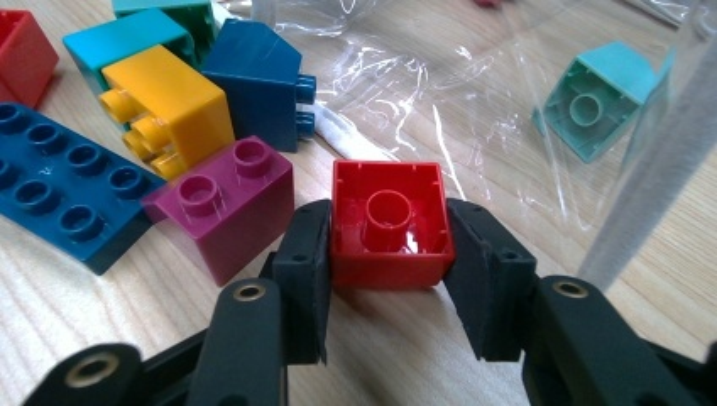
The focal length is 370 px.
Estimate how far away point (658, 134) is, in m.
0.069
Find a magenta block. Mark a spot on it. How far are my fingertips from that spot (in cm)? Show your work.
Where the fingertips would meet: at (387, 224), depth ≈ 11.2 cm
Magenta block: at (225, 207), depth ≈ 9.2 cm
Forward = object depth - fingertip depth = 9.2 - 11.2 = -2.0 cm
Right of the fingertips ≈ -4.2 cm
Down from the fingertips ≈ -0.6 cm
Total distance = sqrt(forward^2 + right^2 + down^2) = sqrt((-2.0)^2 + (-4.2)^2 + (-0.6)^2) = 4.7 cm
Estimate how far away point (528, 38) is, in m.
0.204
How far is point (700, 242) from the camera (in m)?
0.138
